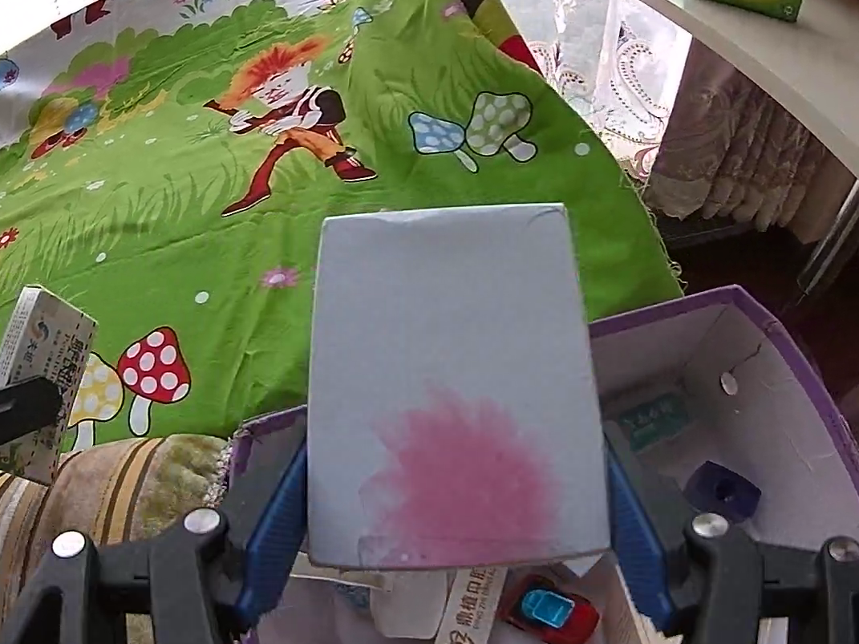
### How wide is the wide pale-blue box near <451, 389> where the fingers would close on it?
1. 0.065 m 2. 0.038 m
1

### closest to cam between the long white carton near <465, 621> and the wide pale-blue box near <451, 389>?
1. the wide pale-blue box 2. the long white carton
1

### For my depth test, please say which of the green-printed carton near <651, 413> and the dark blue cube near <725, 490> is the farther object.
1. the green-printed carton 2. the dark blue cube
1

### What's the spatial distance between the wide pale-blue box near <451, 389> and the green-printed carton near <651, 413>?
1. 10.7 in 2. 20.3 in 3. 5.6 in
1

